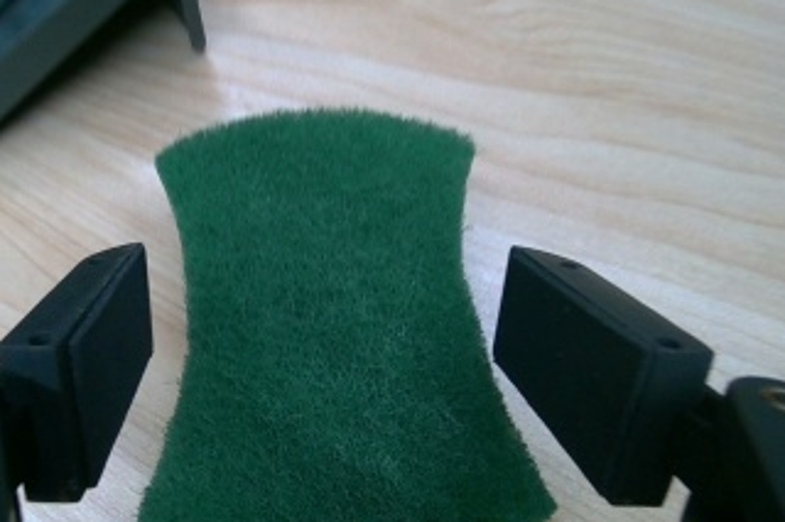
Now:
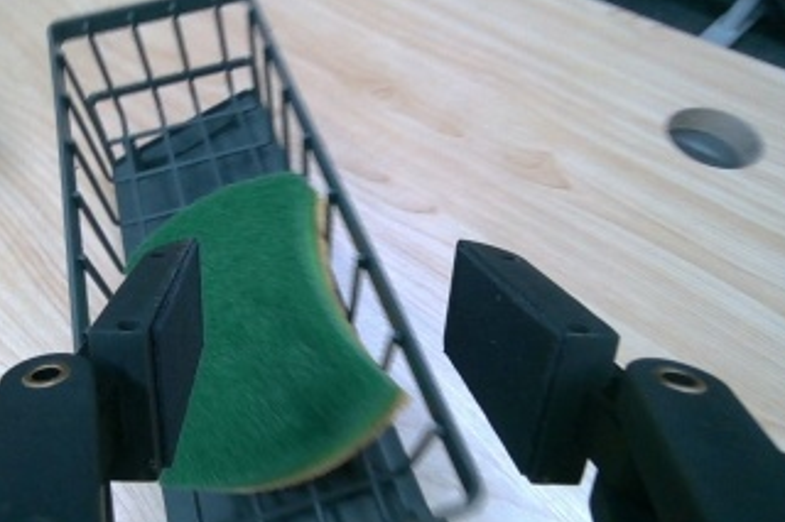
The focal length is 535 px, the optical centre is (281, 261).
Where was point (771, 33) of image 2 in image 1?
out of view
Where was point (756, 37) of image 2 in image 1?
out of view
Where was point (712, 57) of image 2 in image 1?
out of view
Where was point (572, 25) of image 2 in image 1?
out of view
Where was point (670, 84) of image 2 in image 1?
out of view
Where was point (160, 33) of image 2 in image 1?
out of view
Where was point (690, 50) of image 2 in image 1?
out of view
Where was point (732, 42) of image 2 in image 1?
out of view
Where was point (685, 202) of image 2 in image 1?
out of view
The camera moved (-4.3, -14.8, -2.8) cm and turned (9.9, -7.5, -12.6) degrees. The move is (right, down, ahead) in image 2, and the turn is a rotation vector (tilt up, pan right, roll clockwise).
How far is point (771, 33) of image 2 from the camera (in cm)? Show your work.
In image 1: out of view, so can't triangulate
Depth ≈ 137.0 cm
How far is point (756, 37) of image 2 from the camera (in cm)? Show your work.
In image 1: out of view, so can't triangulate
Depth ≈ 136.3 cm
